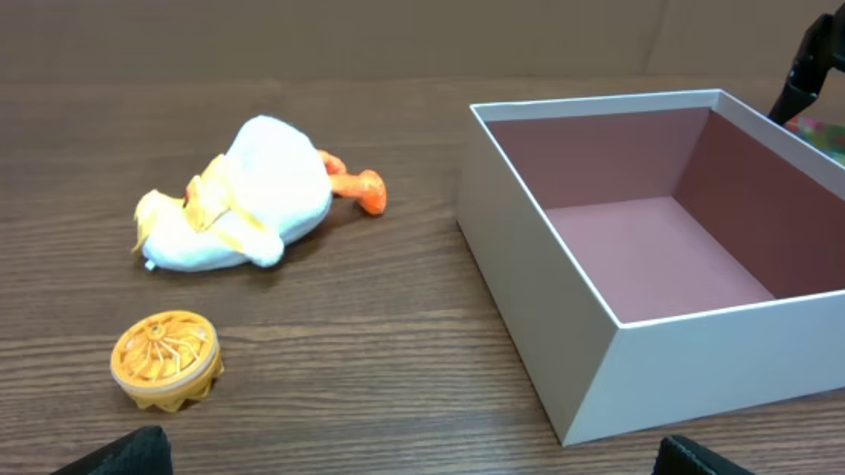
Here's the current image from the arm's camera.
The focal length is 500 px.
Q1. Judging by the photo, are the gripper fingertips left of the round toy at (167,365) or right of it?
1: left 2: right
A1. 2

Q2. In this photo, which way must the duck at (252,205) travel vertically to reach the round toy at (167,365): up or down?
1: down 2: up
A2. 1

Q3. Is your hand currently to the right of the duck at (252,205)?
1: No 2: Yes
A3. 2

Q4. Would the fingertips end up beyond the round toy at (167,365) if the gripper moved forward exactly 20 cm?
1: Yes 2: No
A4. 1

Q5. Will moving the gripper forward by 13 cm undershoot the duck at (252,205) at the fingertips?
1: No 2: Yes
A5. 2

